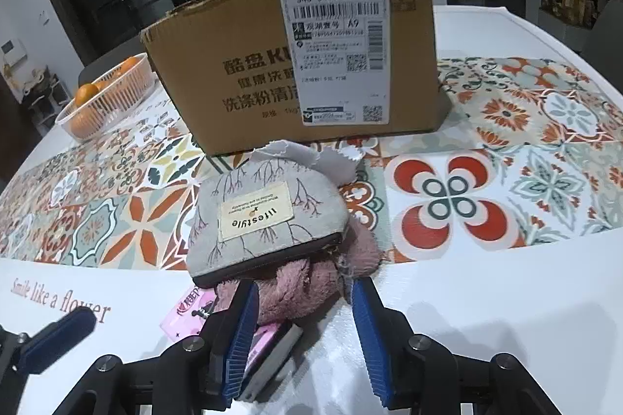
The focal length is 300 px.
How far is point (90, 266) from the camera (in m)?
0.253
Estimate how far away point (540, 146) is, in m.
0.206
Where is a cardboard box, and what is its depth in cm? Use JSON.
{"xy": [211, 49], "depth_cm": 20.8}
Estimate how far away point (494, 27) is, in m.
0.392
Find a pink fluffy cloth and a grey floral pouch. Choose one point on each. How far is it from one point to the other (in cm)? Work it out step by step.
Pink fluffy cloth: at (295, 288), depth ≈ 14.5 cm
Grey floral pouch: at (265, 212), depth ≈ 17.5 cm
Offset across the image ≈ 4.1 cm
Depth offset = 17.5 − 14.5 = 3.0 cm
Total distance = √(offset across the image² + depth offset²) = √(4.1² + 3.0²) = 5.1 cm
